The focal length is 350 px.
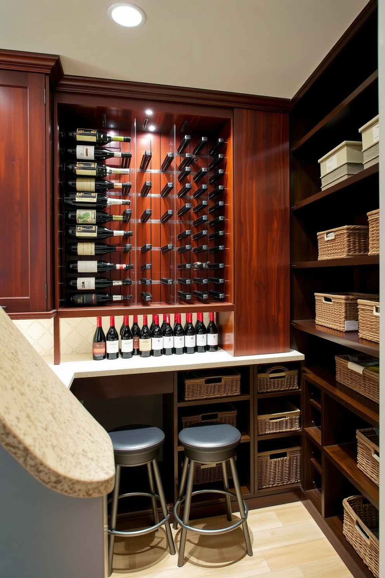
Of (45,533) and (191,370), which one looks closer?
(45,533)

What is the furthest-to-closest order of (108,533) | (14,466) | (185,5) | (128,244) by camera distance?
(128,244) → (108,533) → (185,5) → (14,466)

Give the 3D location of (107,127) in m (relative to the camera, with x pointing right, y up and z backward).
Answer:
(-0.58, 1.11, -2.44)

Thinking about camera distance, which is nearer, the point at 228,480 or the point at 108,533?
the point at 108,533

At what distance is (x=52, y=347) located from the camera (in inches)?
94.7

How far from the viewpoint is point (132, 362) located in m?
2.14

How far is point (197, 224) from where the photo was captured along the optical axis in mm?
2428

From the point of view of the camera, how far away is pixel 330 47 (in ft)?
6.01

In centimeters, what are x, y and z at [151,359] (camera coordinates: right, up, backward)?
(-26, -44, -222)

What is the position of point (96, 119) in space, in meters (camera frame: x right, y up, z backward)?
(-0.63, 1.11, -2.31)

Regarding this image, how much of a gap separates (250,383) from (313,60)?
6.24 feet

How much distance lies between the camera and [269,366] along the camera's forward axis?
2391 millimetres

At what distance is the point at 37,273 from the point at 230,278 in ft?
3.84

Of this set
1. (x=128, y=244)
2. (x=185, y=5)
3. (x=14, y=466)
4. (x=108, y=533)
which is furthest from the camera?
(x=128, y=244)

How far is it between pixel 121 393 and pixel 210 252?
1.17 metres

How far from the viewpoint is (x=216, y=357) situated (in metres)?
2.28

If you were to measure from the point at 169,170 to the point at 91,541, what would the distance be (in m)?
2.35

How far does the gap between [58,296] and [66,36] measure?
4.36ft

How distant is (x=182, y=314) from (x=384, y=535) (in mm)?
1854

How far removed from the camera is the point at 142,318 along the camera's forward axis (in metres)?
2.53

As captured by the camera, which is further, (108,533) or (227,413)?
(227,413)

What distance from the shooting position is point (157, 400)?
8.54 ft

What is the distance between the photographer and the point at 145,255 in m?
2.51
